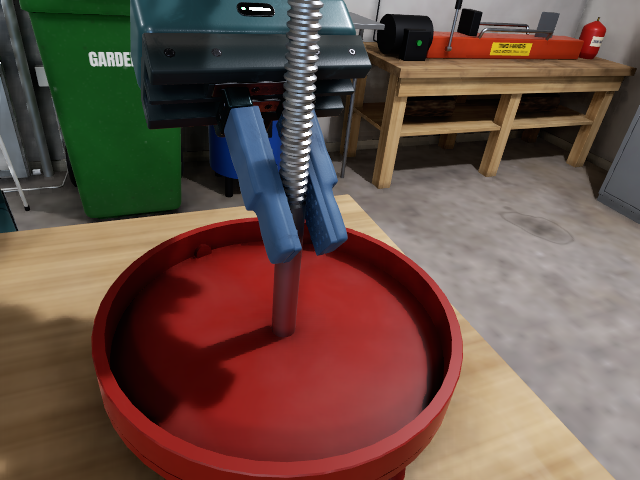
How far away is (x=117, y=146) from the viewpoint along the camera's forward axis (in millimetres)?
1705

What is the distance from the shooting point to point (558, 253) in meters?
1.99

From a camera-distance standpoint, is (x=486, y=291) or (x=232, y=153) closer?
(x=232, y=153)

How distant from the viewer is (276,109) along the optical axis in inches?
9.89

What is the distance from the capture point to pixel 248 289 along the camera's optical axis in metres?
0.30

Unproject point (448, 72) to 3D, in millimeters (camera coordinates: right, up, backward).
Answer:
(573, 747, -2077)

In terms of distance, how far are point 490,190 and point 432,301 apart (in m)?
2.34

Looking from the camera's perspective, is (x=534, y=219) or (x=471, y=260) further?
(x=534, y=219)

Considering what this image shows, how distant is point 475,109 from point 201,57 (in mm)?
2731

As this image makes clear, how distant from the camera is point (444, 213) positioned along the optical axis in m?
2.20

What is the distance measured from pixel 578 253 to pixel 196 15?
2.15 m

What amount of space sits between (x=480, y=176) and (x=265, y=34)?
2567 mm

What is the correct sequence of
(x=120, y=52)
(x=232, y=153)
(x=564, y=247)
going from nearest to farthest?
(x=232, y=153)
(x=120, y=52)
(x=564, y=247)

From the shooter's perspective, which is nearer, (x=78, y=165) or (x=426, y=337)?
(x=426, y=337)

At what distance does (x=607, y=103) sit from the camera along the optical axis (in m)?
2.66

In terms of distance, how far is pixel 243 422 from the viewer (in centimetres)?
22.0

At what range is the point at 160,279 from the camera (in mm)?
301

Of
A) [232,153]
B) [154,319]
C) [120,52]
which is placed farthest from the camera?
[120,52]

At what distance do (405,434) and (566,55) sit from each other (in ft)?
9.42

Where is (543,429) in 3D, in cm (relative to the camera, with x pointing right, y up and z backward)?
(13.2, -11.2, -27.5)

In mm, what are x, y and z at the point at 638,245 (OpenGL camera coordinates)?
(1445, -25, -2112)

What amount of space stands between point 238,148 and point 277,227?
0.04 m

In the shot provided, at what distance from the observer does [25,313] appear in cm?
31.4
